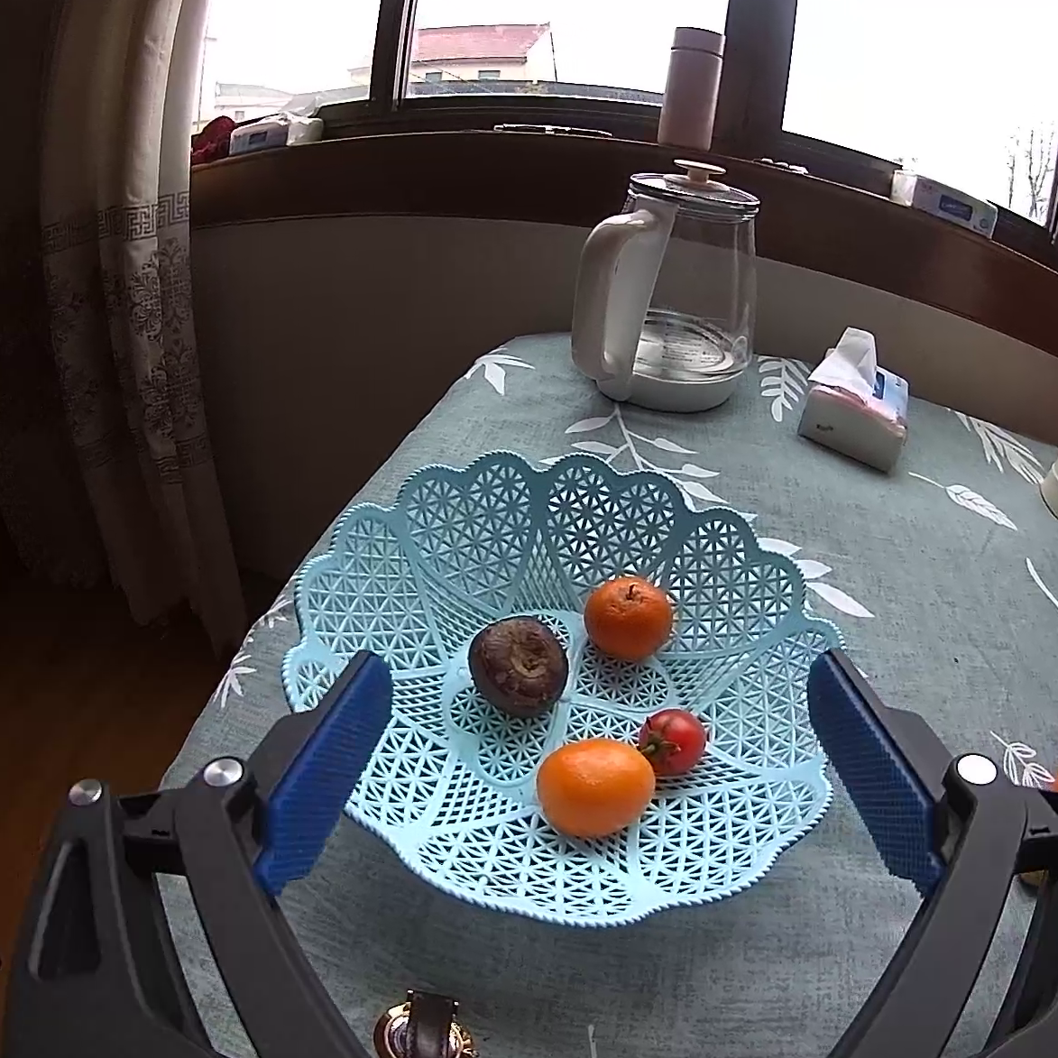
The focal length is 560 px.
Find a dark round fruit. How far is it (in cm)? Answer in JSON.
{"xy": [519, 666], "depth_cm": 21.0}
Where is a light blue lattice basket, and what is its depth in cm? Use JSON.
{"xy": [510, 510], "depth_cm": 27.4}
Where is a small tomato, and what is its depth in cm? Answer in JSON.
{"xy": [671, 740], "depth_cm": 19.7}
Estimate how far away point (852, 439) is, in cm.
43.2
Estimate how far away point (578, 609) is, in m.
0.27
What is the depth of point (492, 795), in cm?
18.9
